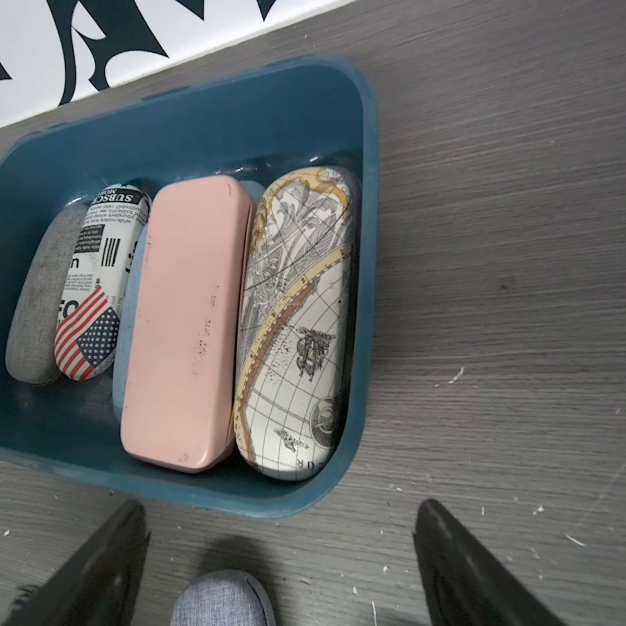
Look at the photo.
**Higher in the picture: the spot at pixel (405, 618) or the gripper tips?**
the gripper tips

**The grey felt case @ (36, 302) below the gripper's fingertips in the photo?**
no

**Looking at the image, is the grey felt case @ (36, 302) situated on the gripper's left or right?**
left

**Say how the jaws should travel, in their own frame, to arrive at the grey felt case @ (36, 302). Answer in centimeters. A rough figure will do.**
left 22 centimetres / down 4 centimetres / forward 21 centimetres

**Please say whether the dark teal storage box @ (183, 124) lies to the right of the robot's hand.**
no

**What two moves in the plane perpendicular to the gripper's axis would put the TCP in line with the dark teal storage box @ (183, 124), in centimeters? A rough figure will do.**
left 8 centimetres / up 9 centimetres

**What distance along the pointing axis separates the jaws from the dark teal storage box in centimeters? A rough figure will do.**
approximately 24 centimetres

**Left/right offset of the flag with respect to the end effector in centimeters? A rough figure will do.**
left 16 centimetres

